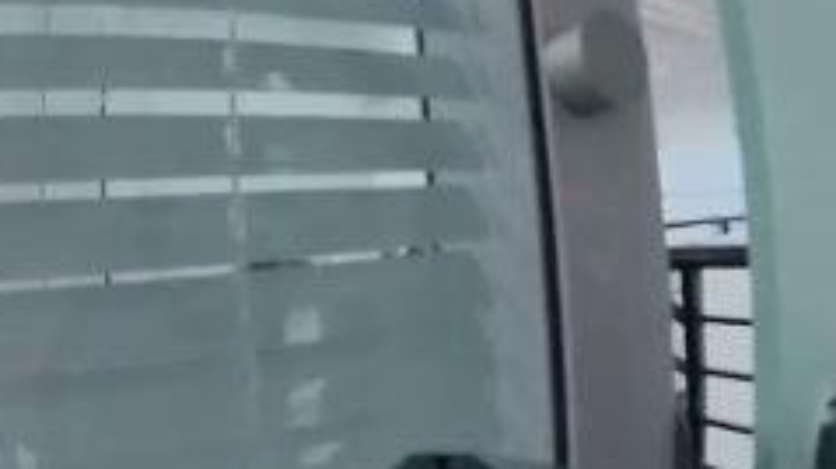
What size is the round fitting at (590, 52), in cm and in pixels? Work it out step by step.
Physical size ≈ 2.9 cm
Endpoints: (581, 21), (609, 111)
Size in pixels = √((609 - 581)² + (111 - 21)²) = 94 px
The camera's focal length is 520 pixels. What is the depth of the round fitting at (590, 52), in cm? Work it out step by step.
Distance from the camera = focal length · physical size / size in pixels = 520 · 2.9 / 94 = 16.0 cm
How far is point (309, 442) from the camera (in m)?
0.127
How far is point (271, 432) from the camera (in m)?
0.124
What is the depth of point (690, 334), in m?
1.506
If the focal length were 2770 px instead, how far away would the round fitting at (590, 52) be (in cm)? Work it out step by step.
Distance from the camera = focal length · physical size / size in pixels = 2770 · 2.9 / 94 = 85.5 cm
